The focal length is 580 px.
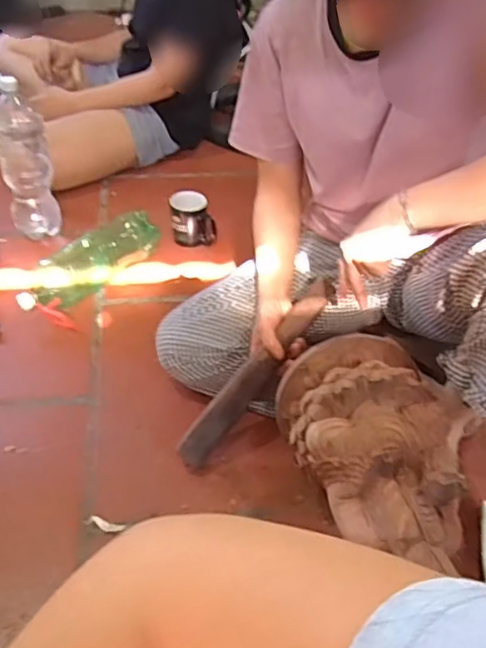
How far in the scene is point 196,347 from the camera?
0.961 metres

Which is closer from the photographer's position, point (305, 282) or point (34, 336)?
point (305, 282)

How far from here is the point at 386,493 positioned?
708 mm

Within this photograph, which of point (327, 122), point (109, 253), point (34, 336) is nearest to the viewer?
point (327, 122)

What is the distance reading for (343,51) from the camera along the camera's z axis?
82.4cm

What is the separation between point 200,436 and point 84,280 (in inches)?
20.04

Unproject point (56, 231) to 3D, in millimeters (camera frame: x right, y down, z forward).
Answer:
(-429, -208, 1370)

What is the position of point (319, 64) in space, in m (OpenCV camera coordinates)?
(0.109, -0.359, 0.846)

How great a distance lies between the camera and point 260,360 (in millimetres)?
903

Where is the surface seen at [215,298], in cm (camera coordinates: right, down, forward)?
(-4.7, -4.0, 99.0)

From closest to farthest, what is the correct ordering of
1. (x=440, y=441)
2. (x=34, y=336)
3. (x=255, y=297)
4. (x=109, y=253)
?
(x=440, y=441)
(x=255, y=297)
(x=34, y=336)
(x=109, y=253)

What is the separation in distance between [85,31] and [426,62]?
1.801 meters

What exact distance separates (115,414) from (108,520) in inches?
7.46

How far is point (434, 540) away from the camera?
65.6cm

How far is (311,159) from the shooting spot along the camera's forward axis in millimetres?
920

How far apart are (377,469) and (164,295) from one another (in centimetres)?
66.4

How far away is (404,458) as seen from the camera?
729 mm

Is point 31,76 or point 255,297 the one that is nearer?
point 255,297

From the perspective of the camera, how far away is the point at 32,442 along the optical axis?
943 mm

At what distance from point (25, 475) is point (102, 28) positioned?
193.5 centimetres

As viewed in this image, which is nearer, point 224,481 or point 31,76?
point 224,481

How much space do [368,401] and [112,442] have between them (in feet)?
1.417

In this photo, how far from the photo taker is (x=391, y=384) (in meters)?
0.764
